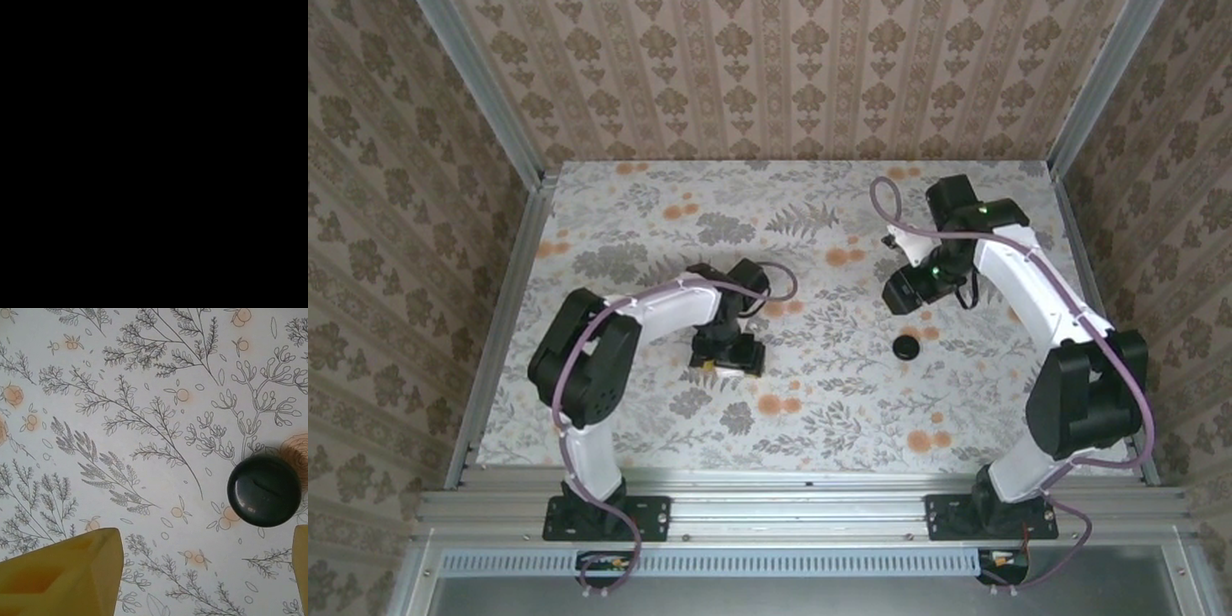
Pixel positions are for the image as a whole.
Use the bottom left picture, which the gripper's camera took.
How wide is the black disc at pixel [264, 491], so I know how far to open the claw?
=> 48 mm
What's the distance from my viewpoint to the black disc at pixel [264, 491]?
=> 214 mm
